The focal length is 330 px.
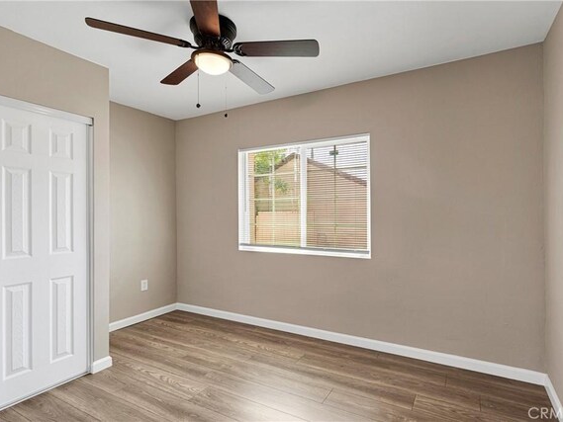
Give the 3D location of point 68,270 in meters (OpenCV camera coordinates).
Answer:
(-1.64, 0.46, 2.56)

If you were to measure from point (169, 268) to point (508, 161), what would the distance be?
387cm

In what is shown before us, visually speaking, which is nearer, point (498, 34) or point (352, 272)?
point (498, 34)

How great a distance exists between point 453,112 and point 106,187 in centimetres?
296

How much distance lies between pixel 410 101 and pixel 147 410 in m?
3.08

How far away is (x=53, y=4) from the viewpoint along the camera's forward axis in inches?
78.4

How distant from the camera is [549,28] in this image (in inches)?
83.3

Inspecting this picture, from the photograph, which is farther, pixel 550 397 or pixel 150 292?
pixel 150 292

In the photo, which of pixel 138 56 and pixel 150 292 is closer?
pixel 138 56

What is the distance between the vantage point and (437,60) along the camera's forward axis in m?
2.63

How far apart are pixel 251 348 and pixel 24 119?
8.45 feet

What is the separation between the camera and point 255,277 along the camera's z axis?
3.74 m

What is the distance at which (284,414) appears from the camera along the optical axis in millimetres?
2071

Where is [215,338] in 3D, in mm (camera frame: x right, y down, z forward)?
(-674, 1303, 3348)

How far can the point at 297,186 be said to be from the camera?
11.8 feet

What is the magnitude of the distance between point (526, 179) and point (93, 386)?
356 cm

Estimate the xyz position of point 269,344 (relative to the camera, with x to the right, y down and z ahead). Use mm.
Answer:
(-113, 1303, 3185)

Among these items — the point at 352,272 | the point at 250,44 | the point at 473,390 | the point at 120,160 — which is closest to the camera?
the point at 250,44

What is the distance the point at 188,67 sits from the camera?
6.92 feet

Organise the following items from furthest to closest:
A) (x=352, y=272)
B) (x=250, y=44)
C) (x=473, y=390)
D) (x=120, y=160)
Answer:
1. (x=120, y=160)
2. (x=352, y=272)
3. (x=473, y=390)
4. (x=250, y=44)

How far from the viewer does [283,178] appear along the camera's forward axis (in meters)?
3.68

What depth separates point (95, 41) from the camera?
2.39m

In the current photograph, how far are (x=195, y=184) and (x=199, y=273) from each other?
1.14 meters
